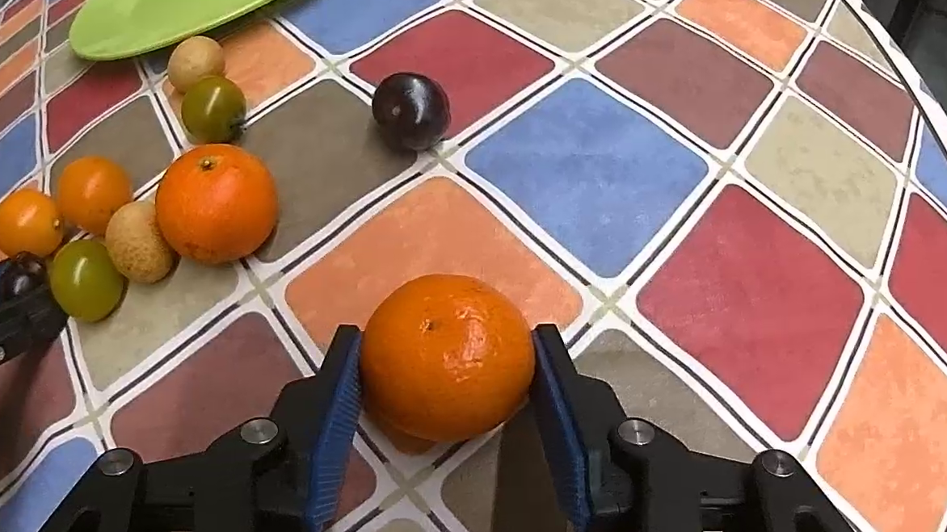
> Suppose the image is mirrored so that its top and bottom trade places. Is the tan fruit at (140,253) then on the left or right side?
A: right
B: left
B
> Moving the larger orange at (445,345) only sideways to close the gap with the tan fruit at (140,253), does it go right or left?
A: left
B: right
A
